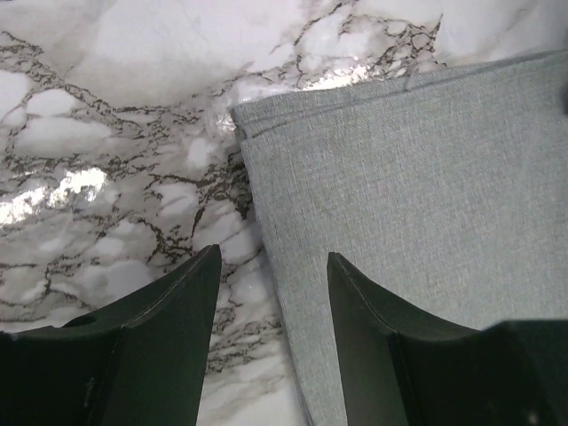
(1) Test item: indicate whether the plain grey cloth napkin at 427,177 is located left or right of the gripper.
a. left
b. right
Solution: b.
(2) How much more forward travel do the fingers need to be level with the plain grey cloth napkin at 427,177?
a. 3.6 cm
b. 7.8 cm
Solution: b.
